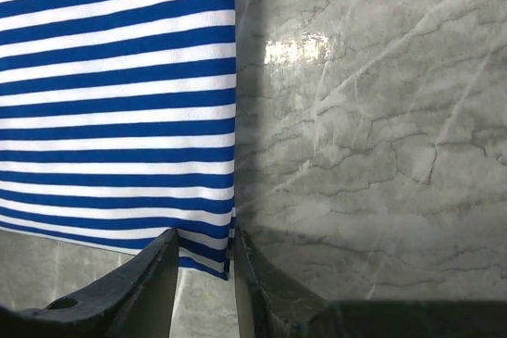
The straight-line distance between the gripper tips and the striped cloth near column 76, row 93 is 8 centimetres.
